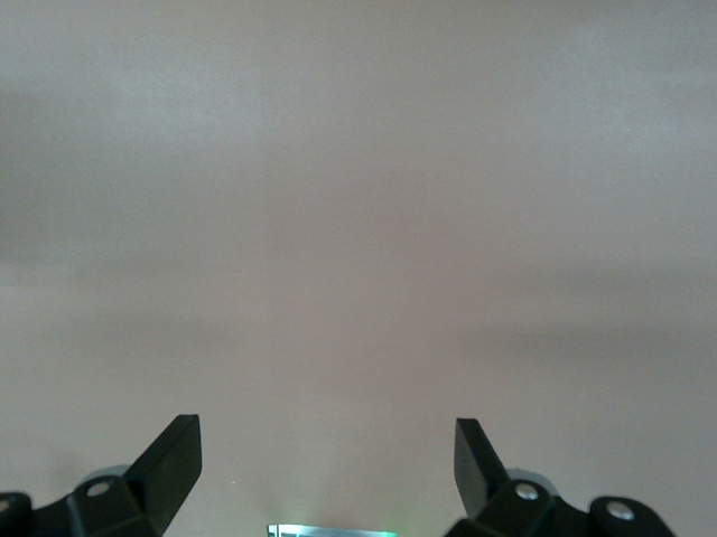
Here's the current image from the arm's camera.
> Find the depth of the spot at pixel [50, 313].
Depth: 0.603 meters.
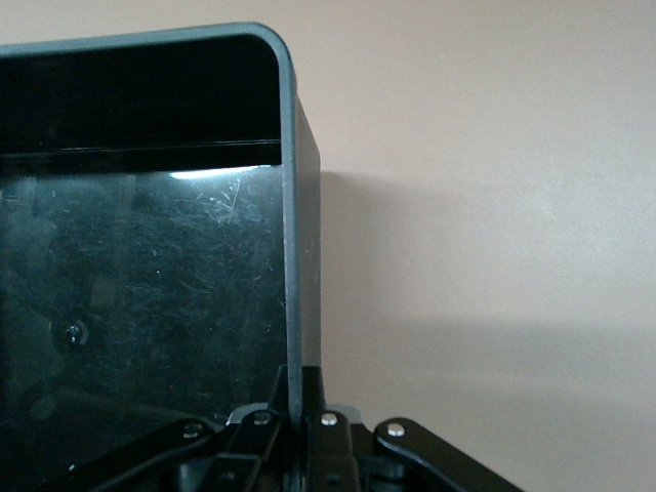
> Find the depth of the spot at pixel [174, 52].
Depth: 0.132 meters.
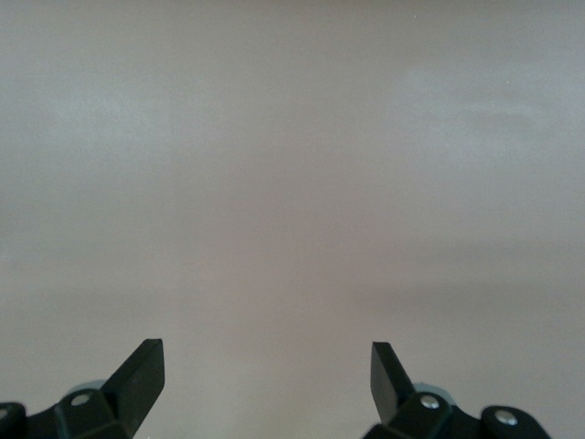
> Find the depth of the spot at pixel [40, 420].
Depth: 0.104 meters.
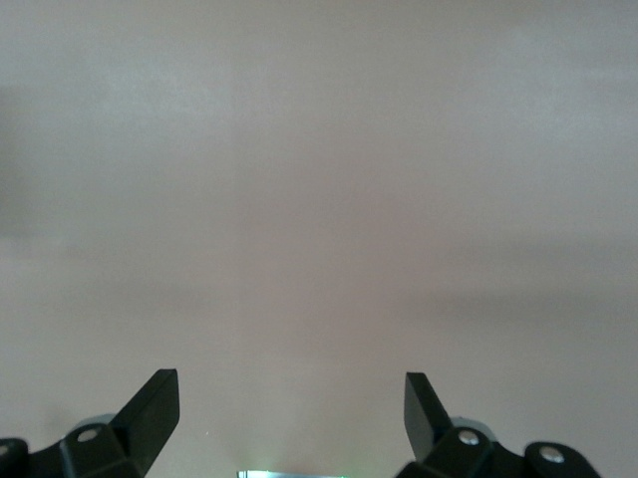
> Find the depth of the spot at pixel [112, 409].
Depth: 0.648 meters.
